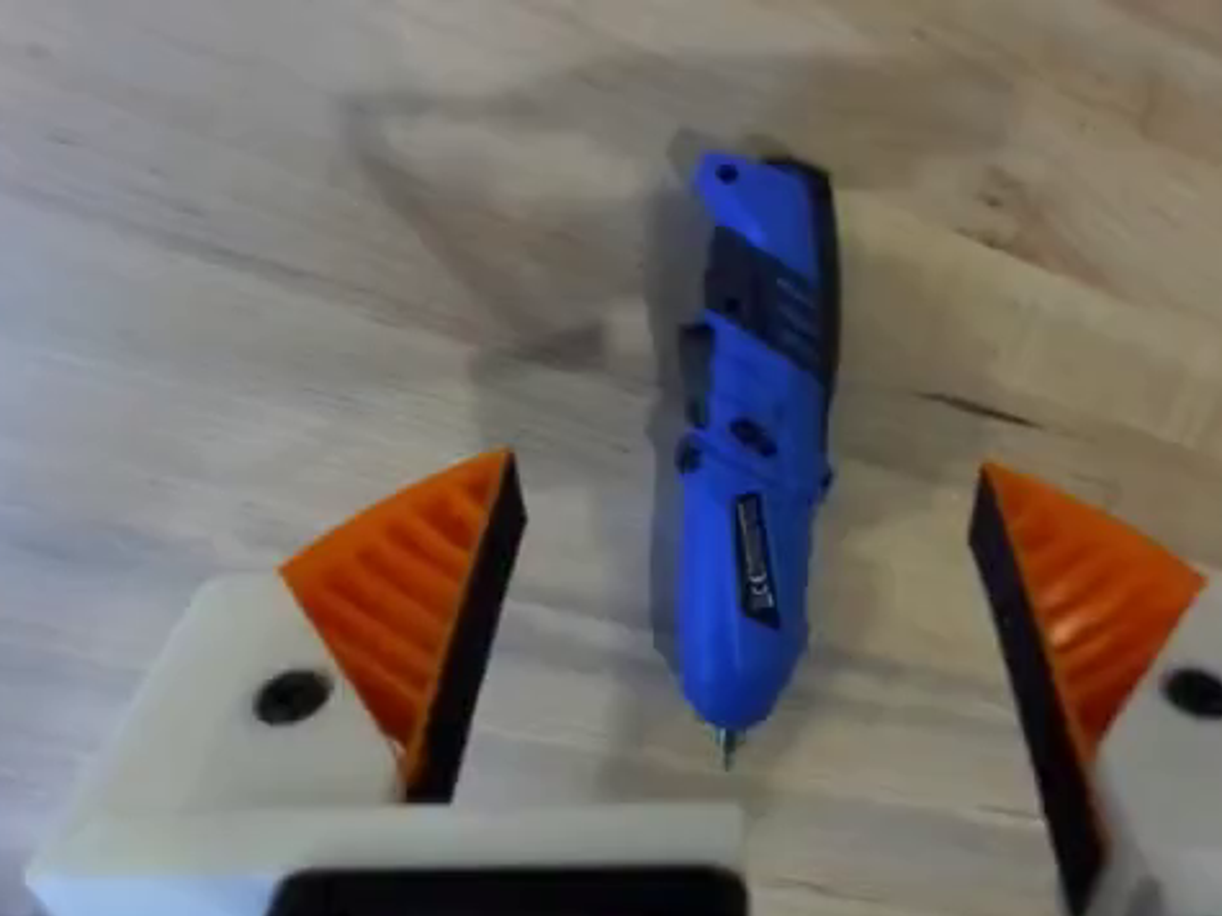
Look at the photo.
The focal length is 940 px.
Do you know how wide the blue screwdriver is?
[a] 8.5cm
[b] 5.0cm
b
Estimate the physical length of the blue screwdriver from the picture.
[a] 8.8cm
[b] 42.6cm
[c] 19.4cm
c
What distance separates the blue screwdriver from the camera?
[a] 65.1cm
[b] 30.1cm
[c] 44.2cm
b
